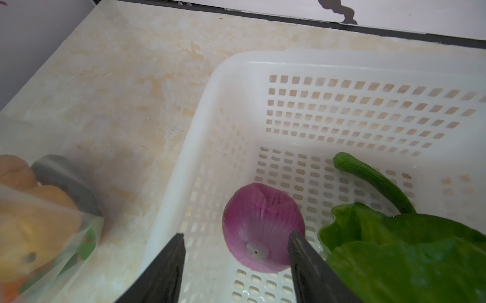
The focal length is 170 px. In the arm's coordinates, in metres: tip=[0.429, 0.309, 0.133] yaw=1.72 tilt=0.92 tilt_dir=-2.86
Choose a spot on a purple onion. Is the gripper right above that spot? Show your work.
Purple onion: pixel (262, 216)
Going straight down, the gripper lands at: (244, 237)
Offset right in the image ≈ 0.015 m
Offset up in the image ≈ 0.015 m
Image right, in the arm's axes = (cos(yaw), sin(yaw)) = (cos(1.72), sin(1.72)) = (-0.149, 0.989)
Image up, in the arm's axes = (-sin(yaw), cos(yaw)) = (-0.989, -0.149)
Move = offset right · image right + offset up · image up = 0.015 · (-0.149, 0.989) + 0.015 · (-0.989, -0.149) = (-0.017, 0.013) m
Goal = tip + move = (0.429, 0.309) + (-0.017, 0.013) = (0.412, 0.322) m
Distance to move = √((-0.017)² + 0.013²) = 0.021 m
Lined up (within 0.02 m)? 0.021 ≥ 0.02, so no
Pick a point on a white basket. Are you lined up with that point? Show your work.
White basket: pixel (289, 107)
Going straight down, the gripper lands at: (244, 237)
Offset right in the image ≈ 0.052 m
Offset up in the image ≈ 0.118 m
Image right, in the arm's axes = (cos(yaw), sin(yaw)) = (cos(1.72), sin(1.72)) = (-0.149, 0.989)
Image up, in the arm's axes = (-sin(yaw), cos(yaw)) = (-0.989, -0.149)
Move = offset right · image right + offset up · image up = 0.052 · (-0.149, 0.989) + 0.118 · (-0.989, -0.149) = (-0.124, 0.034) m
Goal = tip + move = (0.429, 0.309) + (-0.124, 0.034) = (0.305, 0.343) m
Distance to move = √((-0.124)² + 0.034²) = 0.129 m
Lined up (within 0.02 m)? 0.129 ≥ 0.02, so no
